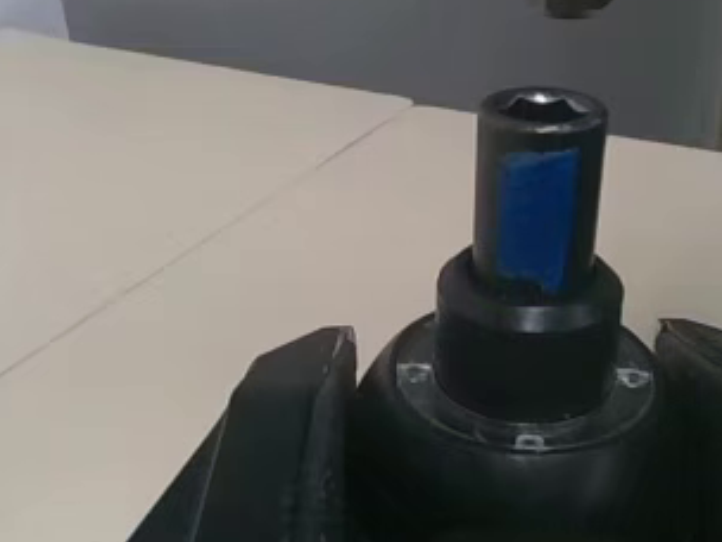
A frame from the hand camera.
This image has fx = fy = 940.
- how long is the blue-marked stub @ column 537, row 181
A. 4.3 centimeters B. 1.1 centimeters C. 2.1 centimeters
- B.
